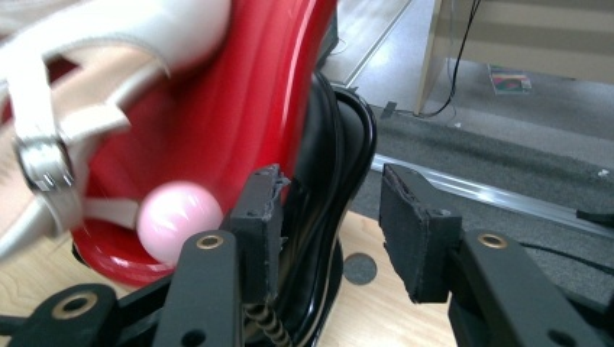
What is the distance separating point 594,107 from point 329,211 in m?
1.838

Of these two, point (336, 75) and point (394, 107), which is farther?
point (336, 75)

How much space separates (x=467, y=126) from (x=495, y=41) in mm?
414

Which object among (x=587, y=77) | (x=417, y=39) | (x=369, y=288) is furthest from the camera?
(x=417, y=39)

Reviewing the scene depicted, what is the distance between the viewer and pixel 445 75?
1.780 metres

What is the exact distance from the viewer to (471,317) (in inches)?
2.61

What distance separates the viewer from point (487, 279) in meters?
0.058

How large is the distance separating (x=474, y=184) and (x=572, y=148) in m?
0.499

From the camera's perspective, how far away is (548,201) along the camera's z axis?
1.206 metres

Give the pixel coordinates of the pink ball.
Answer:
[178, 211]

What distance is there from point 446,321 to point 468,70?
68.96 inches

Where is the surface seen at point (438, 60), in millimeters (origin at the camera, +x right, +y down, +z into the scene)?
(675, -580, 1604)

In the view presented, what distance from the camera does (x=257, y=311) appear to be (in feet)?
0.674

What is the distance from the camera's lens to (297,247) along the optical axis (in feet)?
0.950

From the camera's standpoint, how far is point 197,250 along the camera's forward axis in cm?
6.7

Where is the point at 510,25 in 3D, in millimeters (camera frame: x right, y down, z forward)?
(757, -549, 1156)

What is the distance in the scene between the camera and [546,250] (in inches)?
42.97
